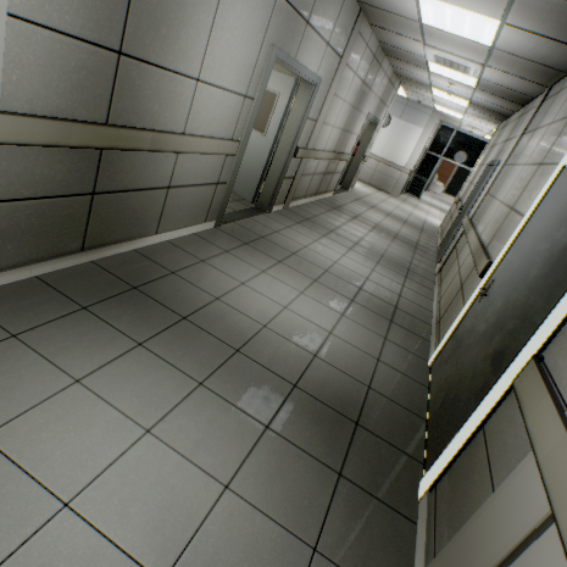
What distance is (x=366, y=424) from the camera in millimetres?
2775

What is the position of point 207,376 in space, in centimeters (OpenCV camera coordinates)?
(-50, 61, 260)

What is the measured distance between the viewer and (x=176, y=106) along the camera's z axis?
10.8ft

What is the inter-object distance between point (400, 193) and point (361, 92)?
27.7 ft

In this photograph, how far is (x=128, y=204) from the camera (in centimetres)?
336

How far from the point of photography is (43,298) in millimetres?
2647

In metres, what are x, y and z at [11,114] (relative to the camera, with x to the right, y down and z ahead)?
(-1.47, -0.92, 2.08)

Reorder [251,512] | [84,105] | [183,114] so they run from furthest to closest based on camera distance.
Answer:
[183,114] → [84,105] → [251,512]

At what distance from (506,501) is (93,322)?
2470mm

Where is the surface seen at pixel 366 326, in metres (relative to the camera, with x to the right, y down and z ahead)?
(0.88, 0.45, 4.17)

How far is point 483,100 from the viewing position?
28.3 feet

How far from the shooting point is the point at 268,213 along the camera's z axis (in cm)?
652

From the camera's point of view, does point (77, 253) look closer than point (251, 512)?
No

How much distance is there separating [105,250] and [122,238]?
0.22 m

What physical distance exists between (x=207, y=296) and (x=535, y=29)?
434cm

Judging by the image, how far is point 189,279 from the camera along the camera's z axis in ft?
11.8

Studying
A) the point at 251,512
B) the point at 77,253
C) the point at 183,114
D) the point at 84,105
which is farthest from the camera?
the point at 183,114

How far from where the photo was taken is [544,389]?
5.24 feet

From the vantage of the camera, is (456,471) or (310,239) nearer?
(456,471)

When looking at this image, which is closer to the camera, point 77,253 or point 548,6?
point 77,253

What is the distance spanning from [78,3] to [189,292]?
2.11 metres

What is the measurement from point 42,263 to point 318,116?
5.07 meters

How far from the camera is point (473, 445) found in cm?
208
